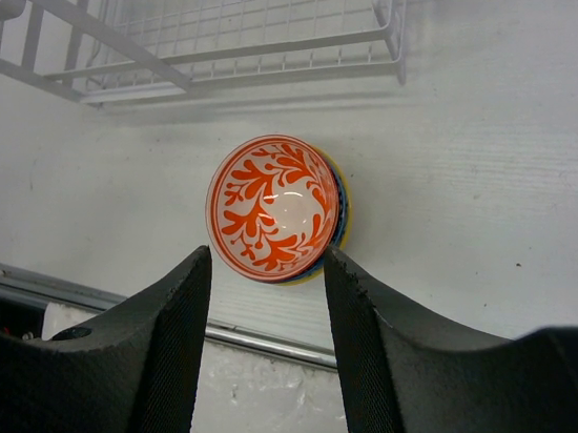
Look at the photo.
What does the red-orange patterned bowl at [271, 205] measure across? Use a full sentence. The width of the red-orange patterned bowl at [271, 205] is 11.4 centimetres.
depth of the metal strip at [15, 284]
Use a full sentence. In this image, the depth of the metal strip at [15, 284] is roughly 55.8 centimetres.
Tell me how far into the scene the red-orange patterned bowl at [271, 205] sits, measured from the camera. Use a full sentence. The range from the camera to the red-orange patterned bowl at [271, 205] is 36.8 centimetres.
